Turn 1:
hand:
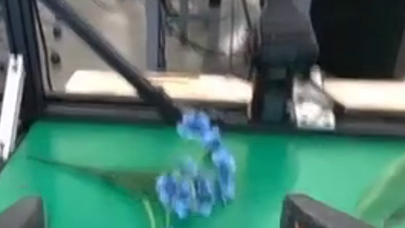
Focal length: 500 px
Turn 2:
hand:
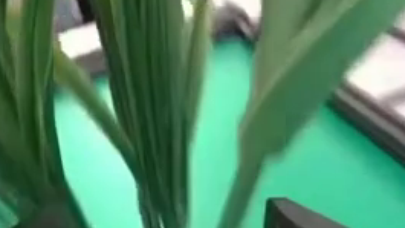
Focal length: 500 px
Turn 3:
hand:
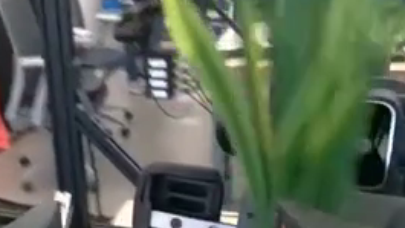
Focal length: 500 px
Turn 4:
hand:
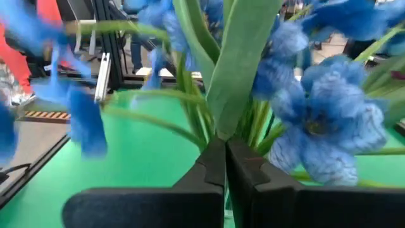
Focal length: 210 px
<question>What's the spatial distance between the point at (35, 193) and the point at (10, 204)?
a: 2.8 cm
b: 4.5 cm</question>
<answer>a</answer>
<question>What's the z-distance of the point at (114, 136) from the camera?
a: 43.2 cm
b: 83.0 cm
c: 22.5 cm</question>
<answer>a</answer>
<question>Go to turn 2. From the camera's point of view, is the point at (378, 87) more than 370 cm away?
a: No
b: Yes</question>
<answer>a</answer>
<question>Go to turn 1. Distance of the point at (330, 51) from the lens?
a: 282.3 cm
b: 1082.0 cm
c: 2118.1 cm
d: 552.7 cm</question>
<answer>a</answer>
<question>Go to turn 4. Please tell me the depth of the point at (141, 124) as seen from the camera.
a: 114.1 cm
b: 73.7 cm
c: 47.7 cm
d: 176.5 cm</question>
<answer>c</answer>
